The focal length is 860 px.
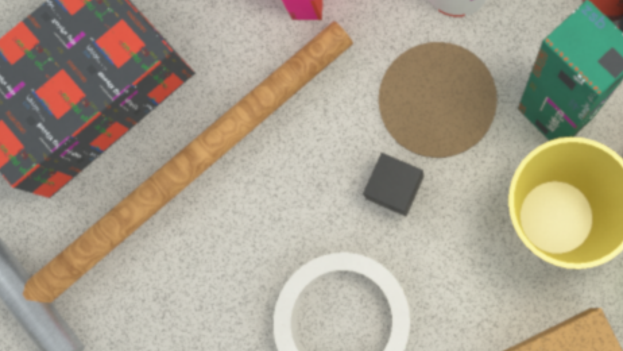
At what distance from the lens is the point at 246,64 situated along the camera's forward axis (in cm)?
71.6

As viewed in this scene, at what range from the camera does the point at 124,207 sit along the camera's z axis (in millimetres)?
685

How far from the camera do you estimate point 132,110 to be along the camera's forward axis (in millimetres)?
694

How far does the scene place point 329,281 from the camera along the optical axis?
2.224 feet

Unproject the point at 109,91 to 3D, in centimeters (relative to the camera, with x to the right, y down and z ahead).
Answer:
(-14.9, -6.4, 66.1)

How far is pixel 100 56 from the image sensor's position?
0.667 m

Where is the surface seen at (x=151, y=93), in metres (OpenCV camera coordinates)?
(-0.125, -0.065, 0.694)

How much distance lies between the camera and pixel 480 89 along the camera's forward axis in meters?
0.679

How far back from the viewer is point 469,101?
2.227 feet

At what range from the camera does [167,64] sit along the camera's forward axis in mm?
671

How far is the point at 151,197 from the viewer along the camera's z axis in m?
0.684
